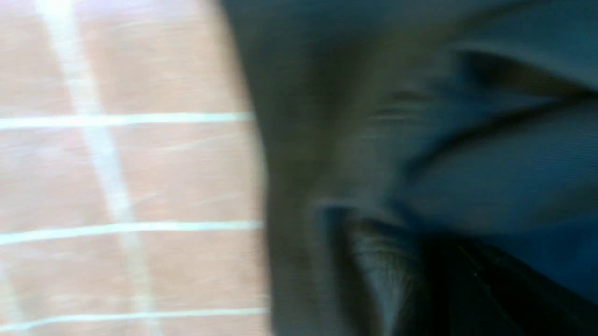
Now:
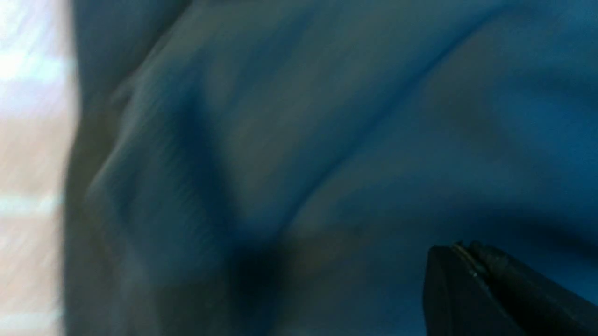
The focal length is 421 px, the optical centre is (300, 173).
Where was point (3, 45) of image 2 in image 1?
[149, 106]
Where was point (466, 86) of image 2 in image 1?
out of view
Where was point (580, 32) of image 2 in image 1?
out of view
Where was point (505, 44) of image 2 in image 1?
out of view
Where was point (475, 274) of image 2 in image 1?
on the gripper
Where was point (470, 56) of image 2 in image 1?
out of view
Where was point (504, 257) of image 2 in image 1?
on the gripper
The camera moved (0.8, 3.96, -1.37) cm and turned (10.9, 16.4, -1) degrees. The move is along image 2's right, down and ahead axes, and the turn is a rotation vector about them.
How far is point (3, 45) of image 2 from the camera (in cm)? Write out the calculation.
Match in image 1: (149, 106)
Lens distortion: small
Corrected for the turn = (149, 106) rotated by (-10.9, -16.4, 1) degrees = (-3, 179)
Disparity in y = 179 - 45 = 134 px
Pixels from centre = 179 - 173 = 6 px
Depth = (focal length · move down - pixels from centre · move ahead) / disparity = (421 · 3.96 - 6 · (-1.37)) / 134 = (1667.16 - (-8.22)) / 134 = 1675.38 / 134 = 12.5 cm
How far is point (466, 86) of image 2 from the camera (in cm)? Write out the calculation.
Match in image 1: out of view, so can't triangulate
Depth by eye ≈ 16.6 cm
